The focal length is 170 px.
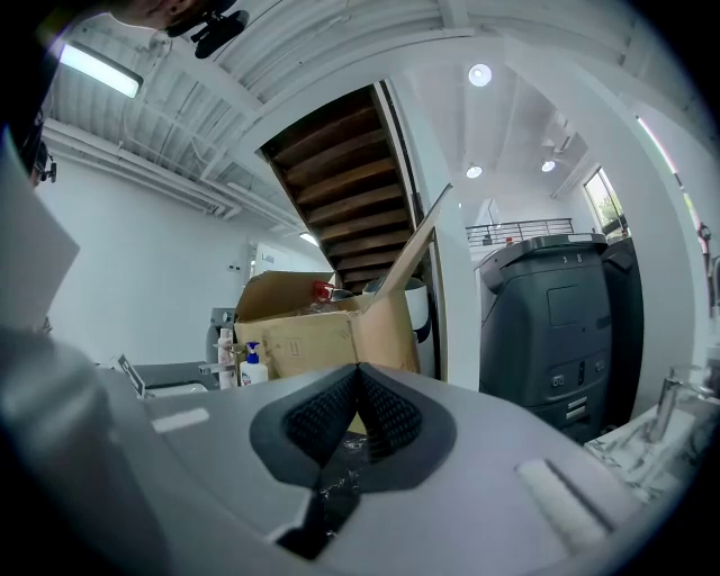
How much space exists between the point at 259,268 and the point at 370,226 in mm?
1992

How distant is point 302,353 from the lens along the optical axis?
1.144 feet

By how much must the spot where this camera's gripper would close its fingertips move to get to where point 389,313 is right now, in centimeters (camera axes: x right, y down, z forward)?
(8.3, 3.0, 34.9)

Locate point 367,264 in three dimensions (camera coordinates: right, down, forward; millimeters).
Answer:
(74, -247, 2305)

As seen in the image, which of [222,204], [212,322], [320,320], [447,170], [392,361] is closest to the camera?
[320,320]

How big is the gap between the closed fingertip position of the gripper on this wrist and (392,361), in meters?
0.339

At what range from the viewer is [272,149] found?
143.0 cm

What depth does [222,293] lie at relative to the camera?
209.0 cm

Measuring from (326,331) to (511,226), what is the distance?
6791 mm

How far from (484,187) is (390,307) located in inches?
250.85

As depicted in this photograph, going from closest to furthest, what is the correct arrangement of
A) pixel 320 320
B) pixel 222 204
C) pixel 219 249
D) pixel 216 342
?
pixel 320 320 < pixel 216 342 < pixel 222 204 < pixel 219 249

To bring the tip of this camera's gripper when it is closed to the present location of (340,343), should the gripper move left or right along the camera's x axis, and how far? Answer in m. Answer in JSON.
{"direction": "left", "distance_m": 0.033}

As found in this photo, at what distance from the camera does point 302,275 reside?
0.685 meters

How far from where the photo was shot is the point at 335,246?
2270mm

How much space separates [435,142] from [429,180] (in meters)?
0.210

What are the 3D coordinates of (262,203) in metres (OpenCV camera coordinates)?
(-1.361, -1.099, 2.019)

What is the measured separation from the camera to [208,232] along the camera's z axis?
6.319 ft

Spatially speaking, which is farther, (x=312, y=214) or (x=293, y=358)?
(x=312, y=214)

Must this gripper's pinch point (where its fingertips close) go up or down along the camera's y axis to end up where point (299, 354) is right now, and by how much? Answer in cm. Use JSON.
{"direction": "down", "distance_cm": 10.8}

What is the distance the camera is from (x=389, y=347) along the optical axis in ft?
1.338

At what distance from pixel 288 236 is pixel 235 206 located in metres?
1.374

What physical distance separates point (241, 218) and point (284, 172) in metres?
1.399

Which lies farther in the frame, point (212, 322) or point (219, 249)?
point (219, 249)

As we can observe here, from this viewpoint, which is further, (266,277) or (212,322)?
(212,322)

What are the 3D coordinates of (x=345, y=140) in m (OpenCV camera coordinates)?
(-0.148, -1.331, 1.306)

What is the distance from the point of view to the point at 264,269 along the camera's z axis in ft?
8.852

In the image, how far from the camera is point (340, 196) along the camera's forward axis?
175.1 cm
